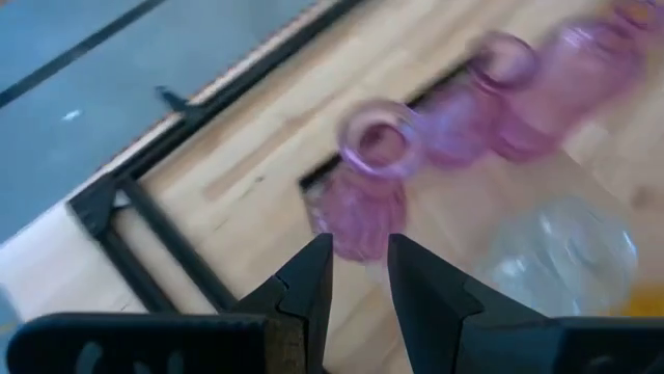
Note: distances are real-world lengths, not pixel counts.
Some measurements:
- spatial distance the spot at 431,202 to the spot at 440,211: 1 centimeter.
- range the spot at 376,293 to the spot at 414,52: 35 centimeters.
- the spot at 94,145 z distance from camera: 139 centimeters.
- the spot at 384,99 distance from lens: 47 centimeters.
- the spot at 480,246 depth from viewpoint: 26 centimeters.
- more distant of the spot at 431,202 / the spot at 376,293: The spot at 376,293.
